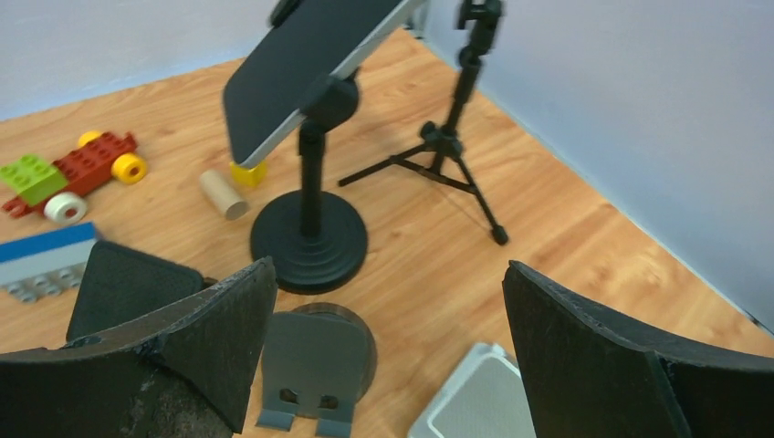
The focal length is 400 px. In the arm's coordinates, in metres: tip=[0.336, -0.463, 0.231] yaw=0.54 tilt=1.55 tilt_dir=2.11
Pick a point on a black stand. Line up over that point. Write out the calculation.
Black stand: at (442, 143)
Spot straight below the gripper: (356, 384)
Gap right in the image ≈ 0.071 m
Gap up in the image ≈ 0.231 m
Image right, in the arm's axes = (cos(yaw), sin(yaw)) = (cos(0.54), sin(0.54)) = (0.858, 0.514)
Image up, in the arm's axes = (-sin(yaw), cos(yaw)) = (-0.514, 0.858)
Move = gap right · image right + gap up · image up = 0.071 · (0.858, 0.514) + 0.231 · (-0.514, 0.858) = (-0.058, 0.235) m
New position = tip + move = (0.336, -0.463) + (-0.058, 0.235) = (0.278, -0.228) m
Distance to move = √((-0.058)² + 0.235²) = 0.242 m
Lined up already (within 0.02 m)? 0.242 ≥ 0.02, so no
